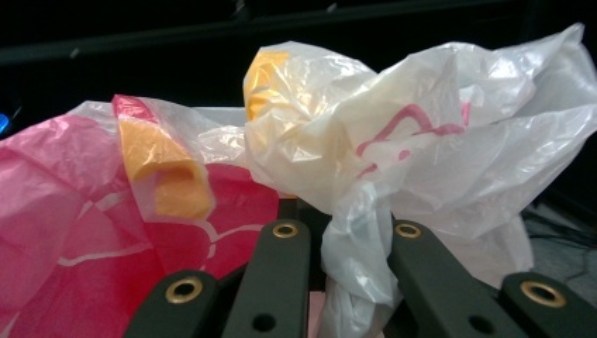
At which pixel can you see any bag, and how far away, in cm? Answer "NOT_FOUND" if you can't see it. (x=359, y=266), 7.5 cm
